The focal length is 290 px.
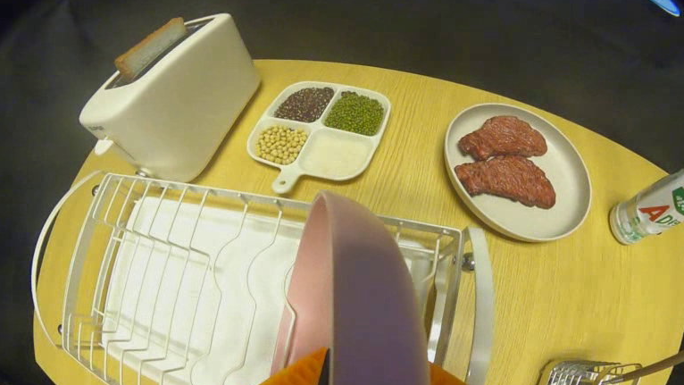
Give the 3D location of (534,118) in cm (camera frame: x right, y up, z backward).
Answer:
(25.8, 13.0, -33.1)

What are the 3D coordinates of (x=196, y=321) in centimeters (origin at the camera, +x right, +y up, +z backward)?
(-15.1, -14.1, -24.3)

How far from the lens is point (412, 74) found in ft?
1.403

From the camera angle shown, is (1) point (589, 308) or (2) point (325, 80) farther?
(2) point (325, 80)

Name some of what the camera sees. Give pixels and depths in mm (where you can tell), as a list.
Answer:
- white wire dish rack [177, 278]
- wooden-handled spoon [656, 366]
- pink plate [355, 333]
- round wooden table [569, 297]: 229 mm
- small bottle [665, 203]
- white toaster [177, 99]: 262 mm

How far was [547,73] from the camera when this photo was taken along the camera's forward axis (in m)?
0.359

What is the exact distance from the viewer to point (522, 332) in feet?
0.715

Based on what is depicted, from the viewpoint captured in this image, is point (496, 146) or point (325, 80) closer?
point (496, 146)

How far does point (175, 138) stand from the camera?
0.921 feet

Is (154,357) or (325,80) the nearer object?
(154,357)

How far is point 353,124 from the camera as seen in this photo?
350 millimetres

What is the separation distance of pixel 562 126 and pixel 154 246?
1.984ft

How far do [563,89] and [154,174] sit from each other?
2.049ft

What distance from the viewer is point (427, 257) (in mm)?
257

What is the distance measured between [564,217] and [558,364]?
0.625 ft

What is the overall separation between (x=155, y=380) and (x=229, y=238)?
0.209m

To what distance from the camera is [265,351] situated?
22.6 cm

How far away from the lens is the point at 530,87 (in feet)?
1.314
